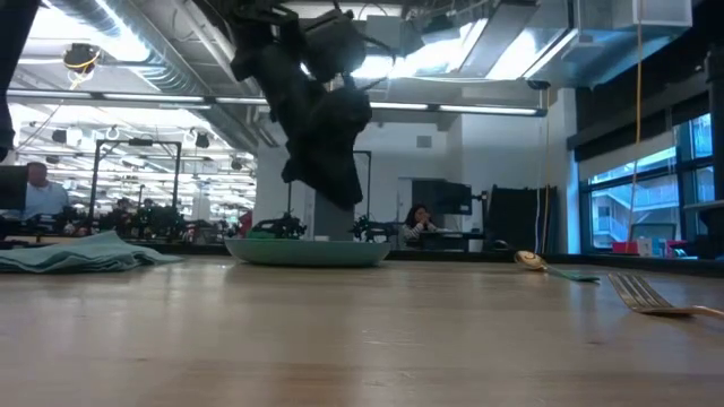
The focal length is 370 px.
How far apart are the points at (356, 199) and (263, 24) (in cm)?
22.5
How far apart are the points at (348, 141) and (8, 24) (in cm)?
38.0
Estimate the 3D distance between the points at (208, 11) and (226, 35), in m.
0.03
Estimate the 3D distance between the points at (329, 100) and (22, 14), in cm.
36.3
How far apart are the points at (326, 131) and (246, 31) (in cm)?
15.3
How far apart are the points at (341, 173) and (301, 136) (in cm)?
6.2
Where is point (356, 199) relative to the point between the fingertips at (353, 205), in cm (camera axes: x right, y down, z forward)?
0.4, -0.6, -1.7
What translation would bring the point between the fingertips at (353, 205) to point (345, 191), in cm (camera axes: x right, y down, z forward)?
-0.8, -1.5, -2.3
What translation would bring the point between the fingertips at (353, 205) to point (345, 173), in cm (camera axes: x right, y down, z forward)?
-0.8, -3.5, -2.2
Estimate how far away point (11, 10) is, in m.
0.39
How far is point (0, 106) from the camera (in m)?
0.40
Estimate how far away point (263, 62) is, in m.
0.41
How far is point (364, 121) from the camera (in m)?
0.46
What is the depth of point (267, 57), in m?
0.41
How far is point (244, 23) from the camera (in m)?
0.41
